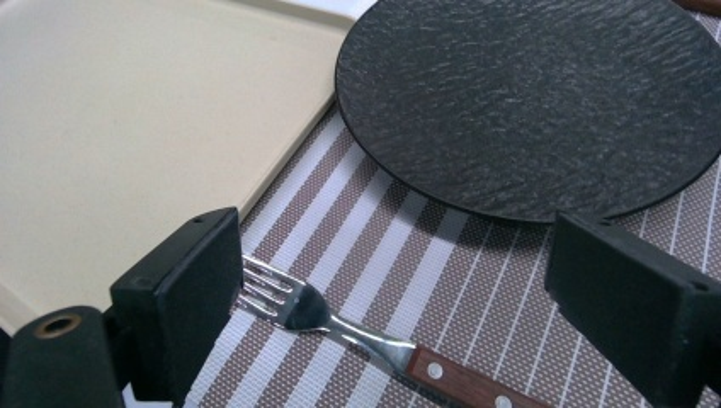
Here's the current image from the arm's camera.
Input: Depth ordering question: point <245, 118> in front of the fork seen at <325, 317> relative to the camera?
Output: No
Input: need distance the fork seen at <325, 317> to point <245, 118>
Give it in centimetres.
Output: Best guess: 14.4 cm.
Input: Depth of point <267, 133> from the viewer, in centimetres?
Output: About 23.5 cm.
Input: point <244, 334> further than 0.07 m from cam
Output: Yes
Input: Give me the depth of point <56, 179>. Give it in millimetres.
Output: Maybe 236 mm.
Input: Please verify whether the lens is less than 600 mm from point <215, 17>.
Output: Yes
